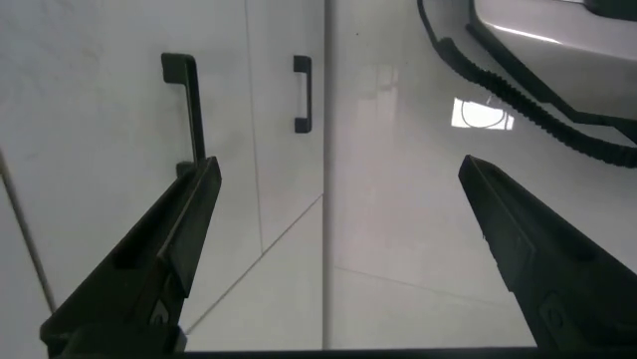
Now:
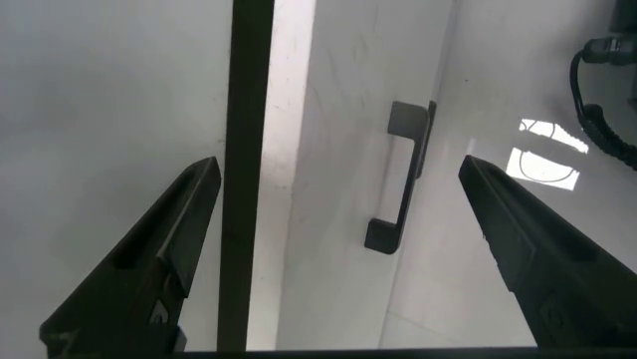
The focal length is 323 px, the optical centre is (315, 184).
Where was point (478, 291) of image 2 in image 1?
[402, 229]
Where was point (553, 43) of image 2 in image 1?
out of view
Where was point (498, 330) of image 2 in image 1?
[424, 260]
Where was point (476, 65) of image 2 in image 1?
[362, 16]
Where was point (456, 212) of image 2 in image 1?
[370, 160]
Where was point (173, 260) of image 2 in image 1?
on the gripper
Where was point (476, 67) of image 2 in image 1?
[363, 18]
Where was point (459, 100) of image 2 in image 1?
[353, 52]
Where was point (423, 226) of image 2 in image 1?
[345, 179]
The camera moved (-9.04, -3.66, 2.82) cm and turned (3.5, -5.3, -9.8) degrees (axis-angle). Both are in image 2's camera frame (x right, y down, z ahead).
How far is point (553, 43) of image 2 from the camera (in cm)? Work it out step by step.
Match in image 1: out of view, so can't triangulate
Estimated depth ≈ 47.6 cm
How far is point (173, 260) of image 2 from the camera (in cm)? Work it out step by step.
Match in image 1: it moves with the camera, so can't triangulate
Estimated depth ≈ 8.2 cm
